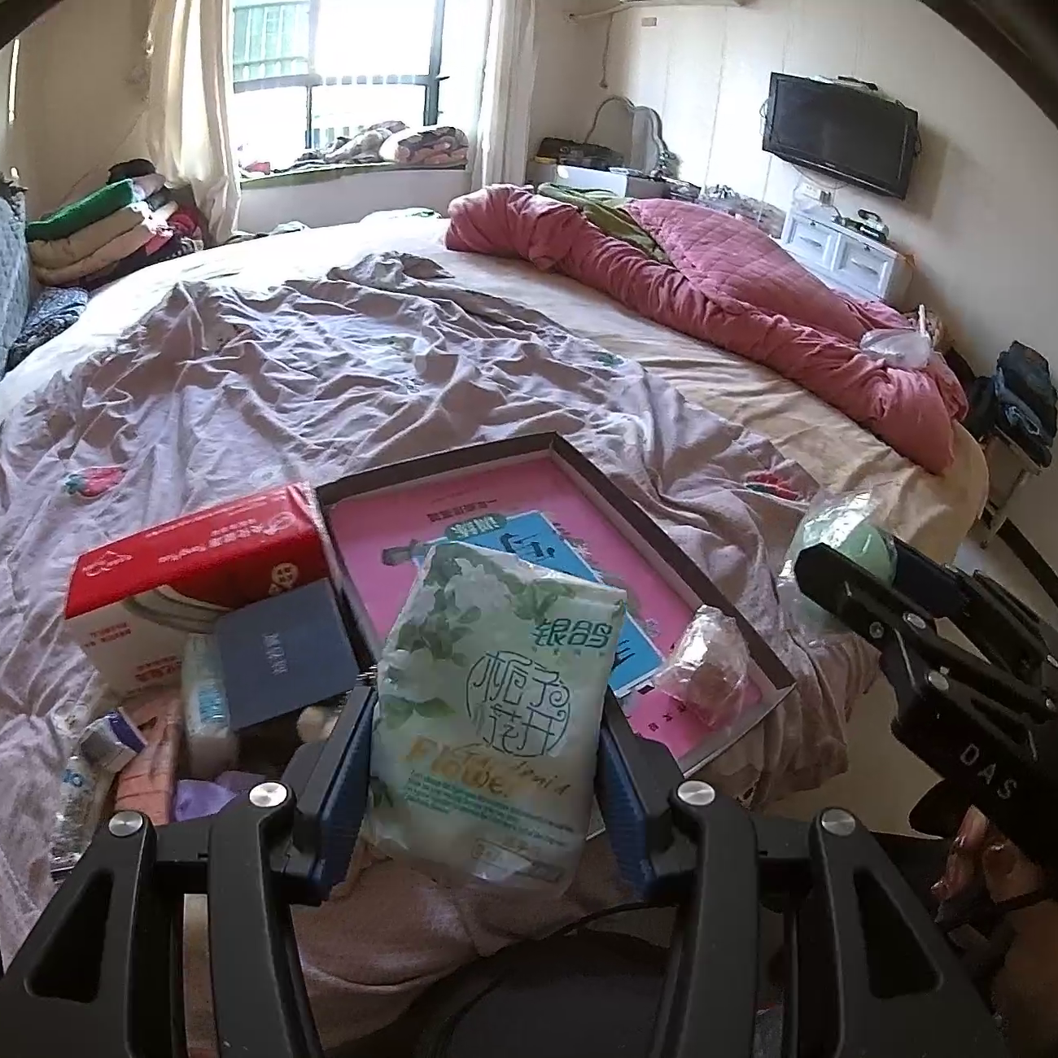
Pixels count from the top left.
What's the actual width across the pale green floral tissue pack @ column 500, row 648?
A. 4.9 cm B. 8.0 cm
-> A. 4.9 cm
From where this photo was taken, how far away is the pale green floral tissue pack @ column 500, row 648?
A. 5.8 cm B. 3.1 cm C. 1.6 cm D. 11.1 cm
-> D. 11.1 cm
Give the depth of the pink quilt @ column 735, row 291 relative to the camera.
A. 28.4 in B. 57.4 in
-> A. 28.4 in
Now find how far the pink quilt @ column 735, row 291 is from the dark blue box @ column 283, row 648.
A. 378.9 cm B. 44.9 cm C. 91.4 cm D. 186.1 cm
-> C. 91.4 cm
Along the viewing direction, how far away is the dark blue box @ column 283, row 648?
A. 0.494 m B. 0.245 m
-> B. 0.245 m
